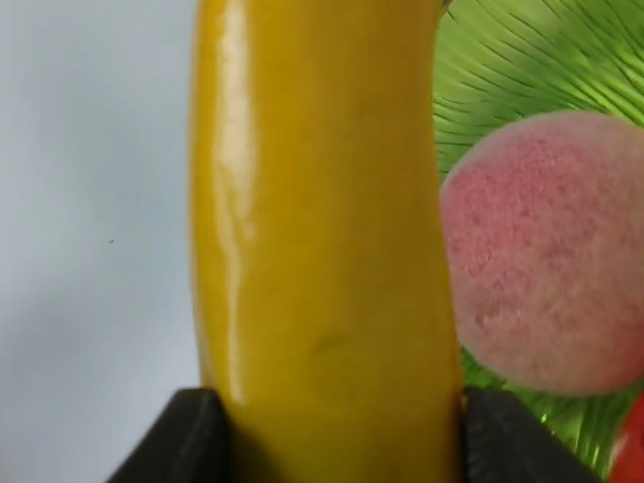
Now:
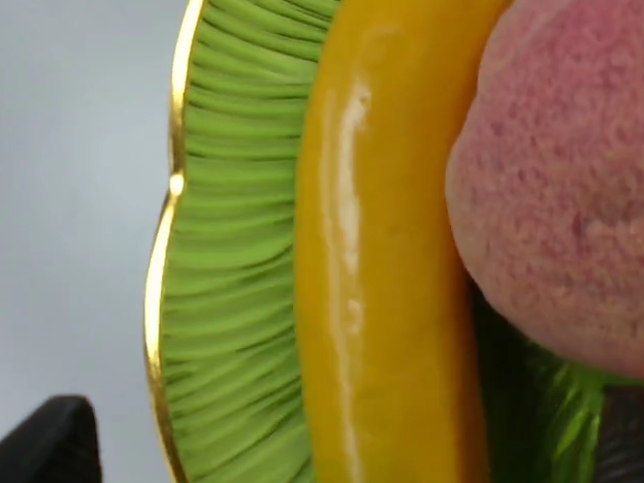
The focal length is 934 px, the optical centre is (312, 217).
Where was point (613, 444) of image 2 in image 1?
on the gripper
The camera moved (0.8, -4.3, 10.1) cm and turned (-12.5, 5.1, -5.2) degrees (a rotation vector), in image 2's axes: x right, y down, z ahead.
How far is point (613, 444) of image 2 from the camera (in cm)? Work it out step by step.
Same point in image 1: it moves with the camera, so can't triangulate
Depth ≈ 10.9 cm
